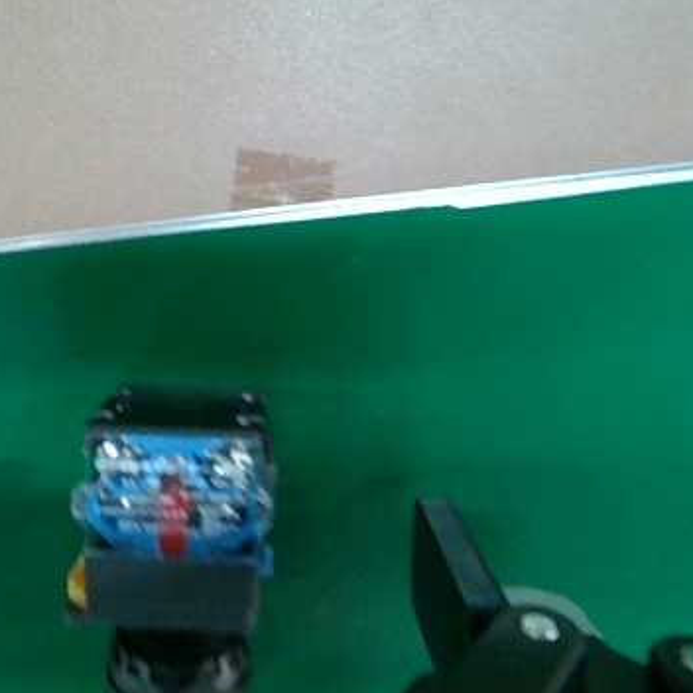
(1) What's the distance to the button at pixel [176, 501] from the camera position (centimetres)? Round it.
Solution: Somewhere near 14 cm.
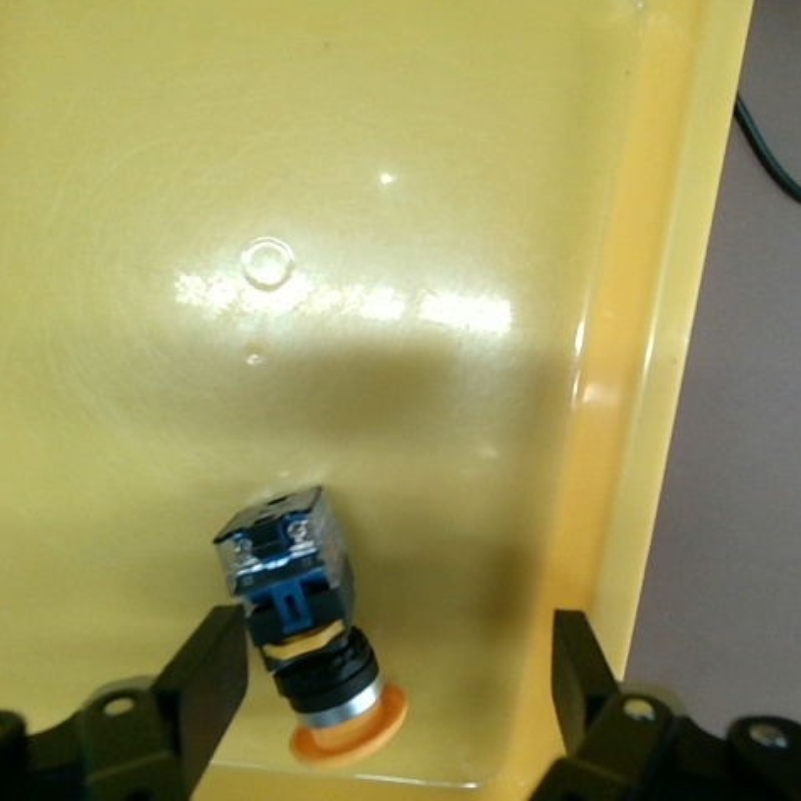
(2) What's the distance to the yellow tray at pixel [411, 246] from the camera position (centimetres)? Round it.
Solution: Somewhere near 21 cm.
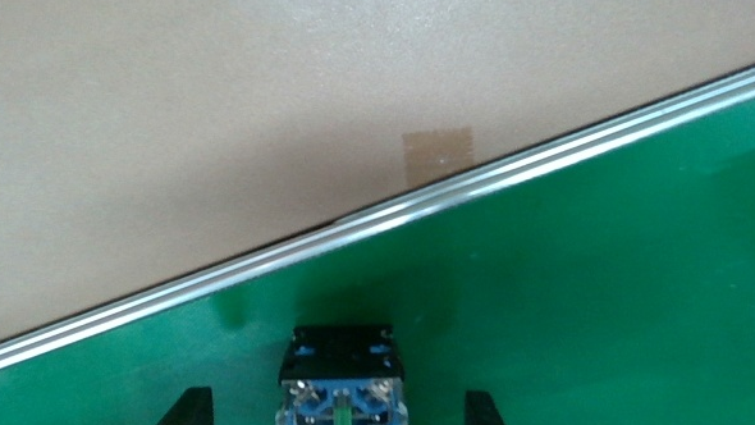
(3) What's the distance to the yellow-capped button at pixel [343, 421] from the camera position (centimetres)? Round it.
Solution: Somewhere near 13 cm.
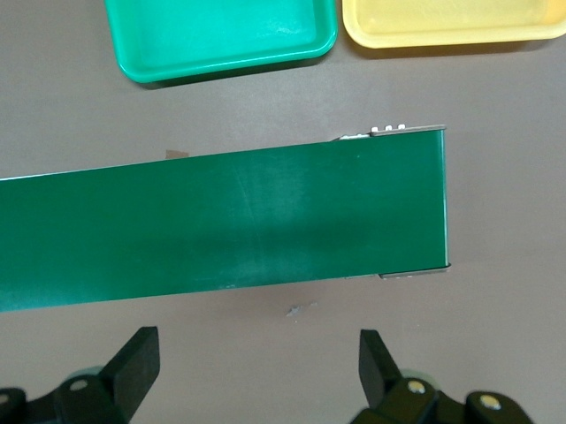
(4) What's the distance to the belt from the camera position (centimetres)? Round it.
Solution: Somewhere near 37 cm.
